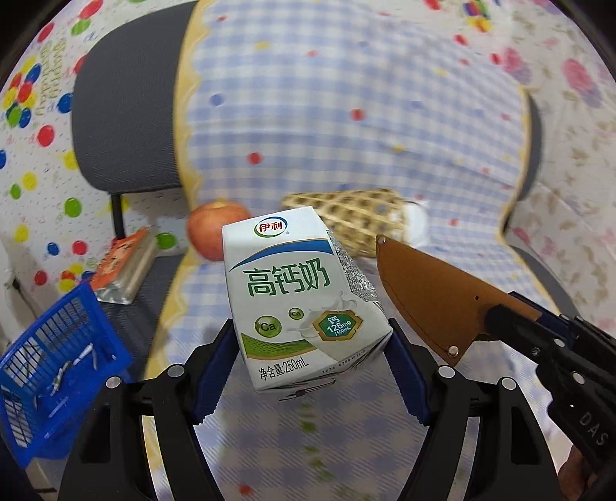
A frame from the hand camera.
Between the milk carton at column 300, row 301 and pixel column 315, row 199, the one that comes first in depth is the milk carton at column 300, row 301.
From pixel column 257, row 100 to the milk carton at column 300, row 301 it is 22.2 centimetres.
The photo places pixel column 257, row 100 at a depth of 20.9 centimetres.
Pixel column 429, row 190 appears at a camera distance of 32.0 centimetres.
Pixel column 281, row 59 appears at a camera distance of 18.7 centimetres.
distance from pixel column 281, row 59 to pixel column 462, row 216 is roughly 38.0 centimetres
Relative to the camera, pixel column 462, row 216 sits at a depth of 36.3 centimetres.
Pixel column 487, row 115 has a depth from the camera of 24.7 centimetres.
